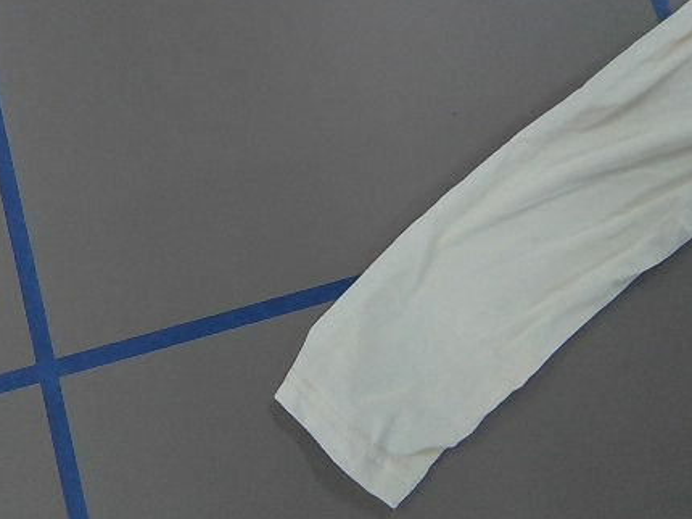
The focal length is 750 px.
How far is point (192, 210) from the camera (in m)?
0.42
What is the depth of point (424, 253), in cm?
41.6
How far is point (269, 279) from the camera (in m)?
0.42
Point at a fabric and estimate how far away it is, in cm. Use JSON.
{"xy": [678, 131], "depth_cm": 43.6}
